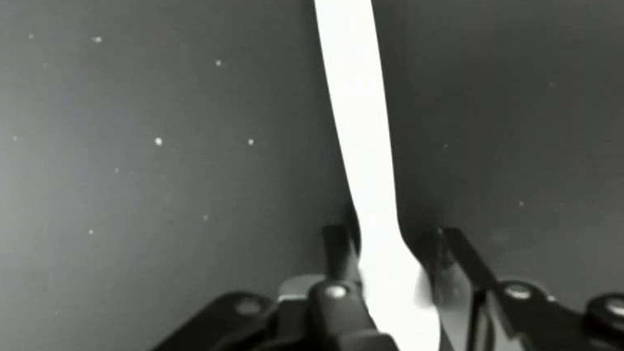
Of pixel x=452, y=64 and pixel x=122, y=322, which sits deeper in the scene?
Pixel x=122, y=322
